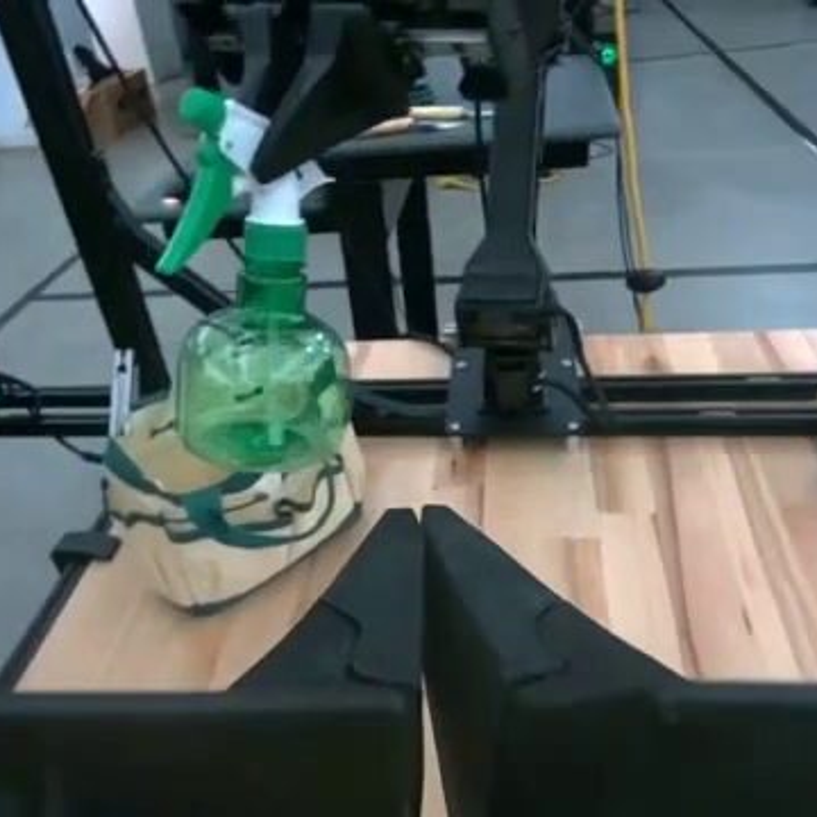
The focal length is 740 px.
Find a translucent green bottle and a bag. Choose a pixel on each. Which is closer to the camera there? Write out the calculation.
Translucent green bottle: at (266, 359), depth ≈ 35.0 cm
Bag: at (214, 525), depth ≈ 48.9 cm
Comparison: 35.0 < 48.9
Closer to the camera: translucent green bottle
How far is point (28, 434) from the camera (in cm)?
83.8
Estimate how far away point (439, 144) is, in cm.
102.7
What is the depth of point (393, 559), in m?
0.085
